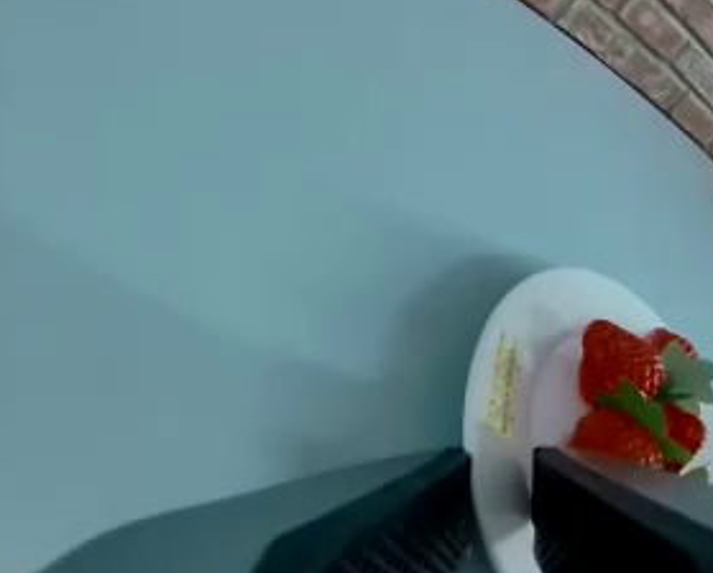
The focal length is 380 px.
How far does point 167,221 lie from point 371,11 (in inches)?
8.22

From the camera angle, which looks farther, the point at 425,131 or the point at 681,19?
the point at 681,19

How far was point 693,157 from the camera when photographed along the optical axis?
1.285 ft

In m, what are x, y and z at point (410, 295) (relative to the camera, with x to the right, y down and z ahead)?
(0.019, 0.003, 0.145)

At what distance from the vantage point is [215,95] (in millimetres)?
161

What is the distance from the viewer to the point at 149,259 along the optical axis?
0.408 feet

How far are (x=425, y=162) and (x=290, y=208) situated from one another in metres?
0.073

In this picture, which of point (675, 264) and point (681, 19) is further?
point (681, 19)

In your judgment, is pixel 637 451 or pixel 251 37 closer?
pixel 637 451

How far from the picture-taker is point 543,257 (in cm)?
17.5

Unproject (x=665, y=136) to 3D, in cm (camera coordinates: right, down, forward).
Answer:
(38.9, -20.3, 37.2)

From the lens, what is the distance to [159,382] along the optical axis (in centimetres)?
11.0

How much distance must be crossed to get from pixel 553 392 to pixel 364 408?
63 mm

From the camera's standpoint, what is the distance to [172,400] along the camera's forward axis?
109mm

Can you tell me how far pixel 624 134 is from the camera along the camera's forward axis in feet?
1.000

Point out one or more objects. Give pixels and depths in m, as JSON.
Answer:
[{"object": "strawberries", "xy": [640, 395], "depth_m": 0.102}]

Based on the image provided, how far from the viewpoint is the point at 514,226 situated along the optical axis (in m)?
0.179

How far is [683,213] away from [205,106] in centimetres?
38.4
